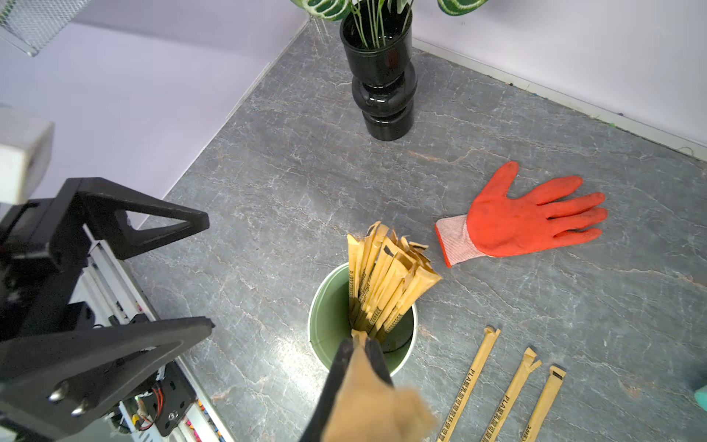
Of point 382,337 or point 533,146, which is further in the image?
point 533,146

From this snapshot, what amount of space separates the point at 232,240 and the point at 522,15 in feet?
1.934

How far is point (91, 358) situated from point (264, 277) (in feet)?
1.069

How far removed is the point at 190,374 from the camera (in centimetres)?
42.1

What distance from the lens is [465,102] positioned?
44.4 centimetres

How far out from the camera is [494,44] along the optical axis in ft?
1.378

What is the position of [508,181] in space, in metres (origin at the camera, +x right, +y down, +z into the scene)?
(0.235, -0.048, 0.381)

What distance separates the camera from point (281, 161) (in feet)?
1.648

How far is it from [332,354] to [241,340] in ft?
0.786

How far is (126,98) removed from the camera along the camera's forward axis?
44.3 cm

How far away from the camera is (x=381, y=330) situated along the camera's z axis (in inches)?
9.93

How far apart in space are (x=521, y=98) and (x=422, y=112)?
0.164 m

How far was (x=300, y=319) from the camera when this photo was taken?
402mm

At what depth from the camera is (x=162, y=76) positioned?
0.464 meters

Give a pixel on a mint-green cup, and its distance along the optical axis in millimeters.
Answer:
(325,318), 262 millimeters

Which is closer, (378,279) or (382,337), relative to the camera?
(378,279)

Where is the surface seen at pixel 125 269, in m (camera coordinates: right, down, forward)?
(-0.481, 0.107, 0.516)

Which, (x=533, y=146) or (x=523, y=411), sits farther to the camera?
(x=533, y=146)

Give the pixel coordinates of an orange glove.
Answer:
[527, 218]
